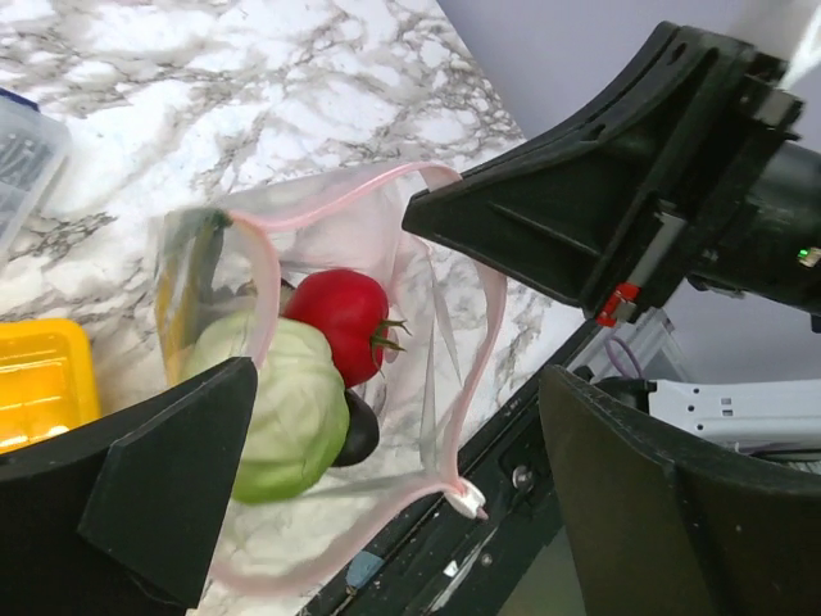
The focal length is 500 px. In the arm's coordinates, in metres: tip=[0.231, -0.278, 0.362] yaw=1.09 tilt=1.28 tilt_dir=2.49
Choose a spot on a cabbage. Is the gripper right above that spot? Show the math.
Cabbage: pixel (300, 417)
Going straight down, the gripper lands at: (301, 420)
Gap right in the picture: about 0.000 m
Gap up in the picture: about 0.001 m
Picture right, in the arm's axes = (cos(yaw), sin(yaw)) = (cos(1.09), sin(1.09)) = (0.462, 0.887)
Picture up, in the arm's axes = (-sin(yaw), cos(yaw)) = (-0.887, 0.462)
Move = gap right * picture right + gap up * picture up = 0.000 * (0.462, 0.887) + 0.001 * (-0.887, 0.462) = (-0.001, 0.000) m
New position = tip + move = (0.231, -0.278) + (-0.001, 0.000) = (0.230, -0.278) m
Length of the move = sqrt((-0.001)^2 + 0.000^2) = 0.001 m
Lined up (within 0.02 m)? 0.001 < 0.02, so yes
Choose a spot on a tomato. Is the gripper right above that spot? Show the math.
Tomato: pixel (340, 302)
Going straight down, the gripper lands at: (301, 420)
Gap right in the picture: about 0.032 m
Gap up in the picture: about 0.079 m
Picture right, in the arm's axes = (cos(yaw), sin(yaw)) = (cos(1.09), sin(1.09)) = (0.462, 0.887)
Picture up, in the arm's axes = (-sin(yaw), cos(yaw)) = (-0.887, 0.462)
Move = gap right * picture right + gap up * picture up = 0.032 * (0.462, 0.887) + 0.079 * (-0.887, 0.462) = (-0.055, 0.065) m
New position = tip + move = (0.231, -0.278) + (-0.055, 0.065) = (0.176, -0.213) m
Length of the move = sqrt((-0.055)^2 + 0.065^2) = 0.085 m
Lined up (within 0.02 m)? 0.085 >= 0.02, so no
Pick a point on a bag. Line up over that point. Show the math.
Bag: pixel (286, 555)
Going straight down, the gripper lands at: (301, 420)
Gap right in the picture: about 0.070 m (measured in the arm's xy plane; from this camera angle, the point appears left of the landing spot)
Gap up in the picture: about -0.076 m
Picture right, in the arm's axes = (cos(yaw), sin(yaw)) = (cos(1.09), sin(1.09)) = (0.462, 0.887)
Picture up, in the arm's axes = (-sin(yaw), cos(yaw)) = (-0.887, 0.462)
Move = gap right * picture right + gap up * picture up = 0.070 * (0.462, 0.887) + (-0.076) * (-0.887, 0.462) = (0.100, 0.027) m
New position = tip + move = (0.231, -0.278) + (0.100, 0.027) = (0.331, -0.251) m
Length of the move = sqrt(0.100^2 + 0.027^2) = 0.104 m
Lined up to begin with (within 0.02 m)? 0.104 >= 0.02, so no
